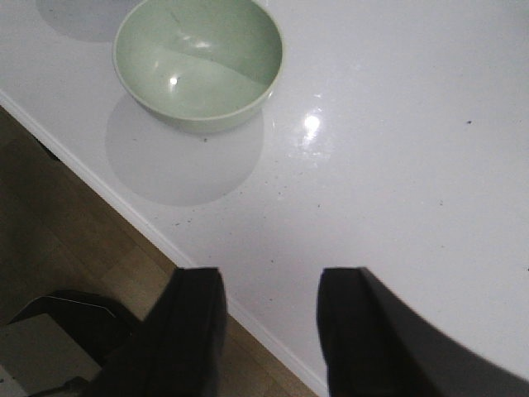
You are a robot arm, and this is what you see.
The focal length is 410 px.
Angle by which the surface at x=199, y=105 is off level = 4 deg
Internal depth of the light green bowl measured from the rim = 0.06 meters
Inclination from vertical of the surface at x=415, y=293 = 90 deg
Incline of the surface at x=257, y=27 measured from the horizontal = 81 deg
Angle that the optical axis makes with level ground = 67 deg
